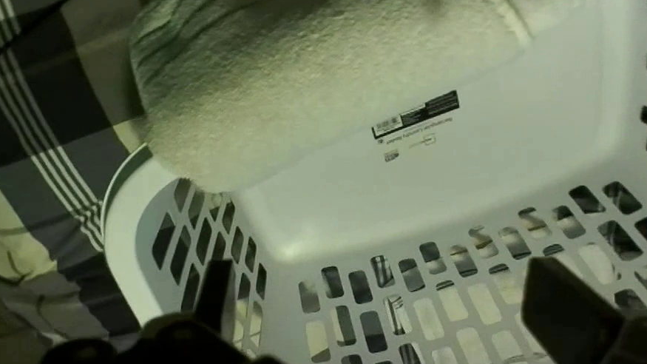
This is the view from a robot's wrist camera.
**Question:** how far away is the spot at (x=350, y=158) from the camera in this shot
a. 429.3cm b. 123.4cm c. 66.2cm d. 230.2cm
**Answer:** c.

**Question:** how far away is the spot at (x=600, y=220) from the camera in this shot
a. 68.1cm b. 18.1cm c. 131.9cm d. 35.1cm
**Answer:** a.

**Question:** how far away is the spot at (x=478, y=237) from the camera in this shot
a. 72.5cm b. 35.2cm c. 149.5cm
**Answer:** a.

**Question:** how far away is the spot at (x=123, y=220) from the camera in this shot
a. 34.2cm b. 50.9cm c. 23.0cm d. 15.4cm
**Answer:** a.

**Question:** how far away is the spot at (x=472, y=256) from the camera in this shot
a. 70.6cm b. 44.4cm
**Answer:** a.

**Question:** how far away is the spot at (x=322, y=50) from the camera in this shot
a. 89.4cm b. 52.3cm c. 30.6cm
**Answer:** c.

